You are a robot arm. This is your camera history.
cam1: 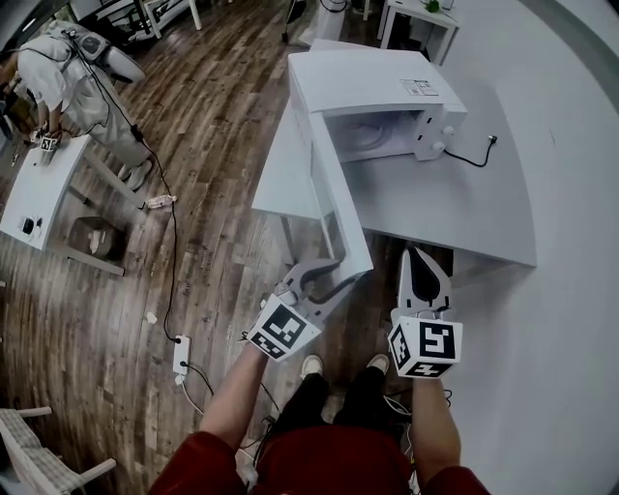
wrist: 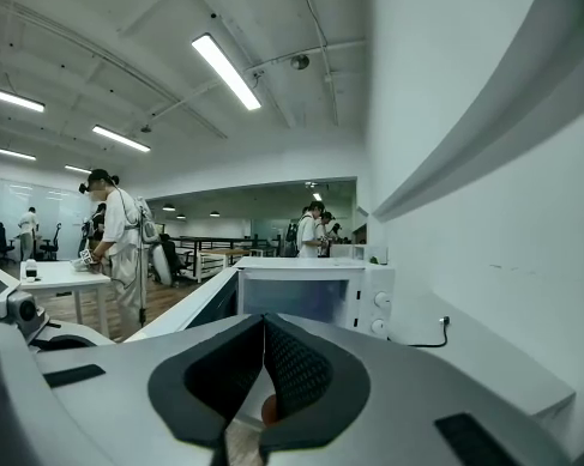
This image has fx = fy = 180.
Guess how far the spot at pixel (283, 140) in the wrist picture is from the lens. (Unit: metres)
around 3.21 m

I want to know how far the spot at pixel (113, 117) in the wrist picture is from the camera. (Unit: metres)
around 2.37 m

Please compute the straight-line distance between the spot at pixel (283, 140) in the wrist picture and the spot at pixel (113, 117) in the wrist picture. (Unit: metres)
around 3.83 m

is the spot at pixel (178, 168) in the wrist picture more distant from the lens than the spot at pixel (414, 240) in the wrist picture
yep

